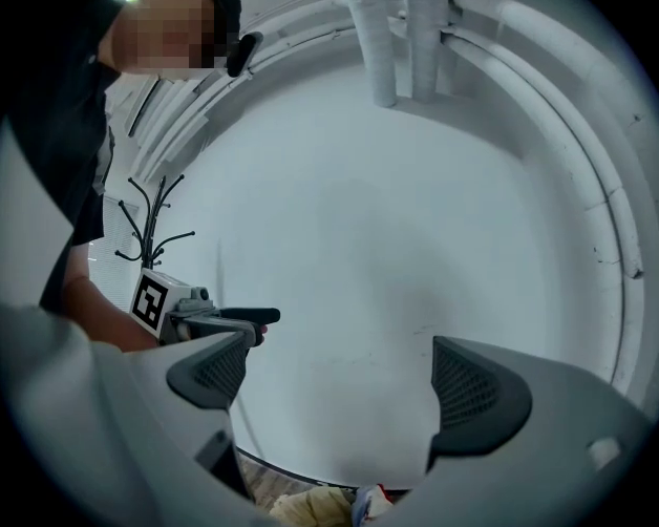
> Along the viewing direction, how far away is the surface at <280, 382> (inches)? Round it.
22 in.
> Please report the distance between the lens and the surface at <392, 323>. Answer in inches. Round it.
18 in.
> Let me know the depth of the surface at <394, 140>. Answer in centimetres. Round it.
53 cm.
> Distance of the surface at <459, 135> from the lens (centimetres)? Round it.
43 cm.
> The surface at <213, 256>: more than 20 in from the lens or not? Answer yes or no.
Yes.
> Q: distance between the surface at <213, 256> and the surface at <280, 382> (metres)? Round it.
0.75 m.
